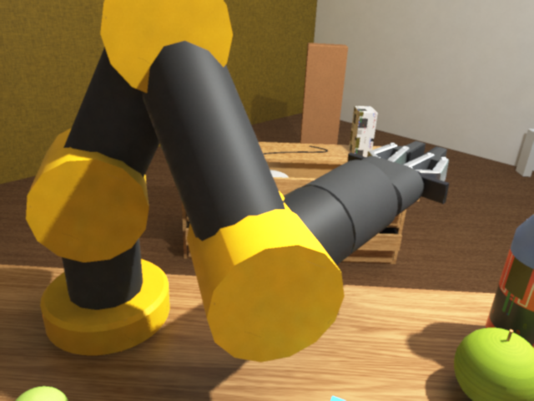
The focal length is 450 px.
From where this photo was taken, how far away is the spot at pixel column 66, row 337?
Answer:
39.7 cm
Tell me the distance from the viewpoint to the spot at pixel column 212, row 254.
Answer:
28.9 cm
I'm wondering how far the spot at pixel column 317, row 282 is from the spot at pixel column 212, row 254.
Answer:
7.0 cm
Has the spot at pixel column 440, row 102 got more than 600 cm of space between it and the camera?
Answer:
no
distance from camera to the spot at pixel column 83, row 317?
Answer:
40.1 cm
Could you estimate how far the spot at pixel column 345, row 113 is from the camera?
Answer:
373.5 cm
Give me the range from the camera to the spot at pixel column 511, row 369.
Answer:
34.1 cm
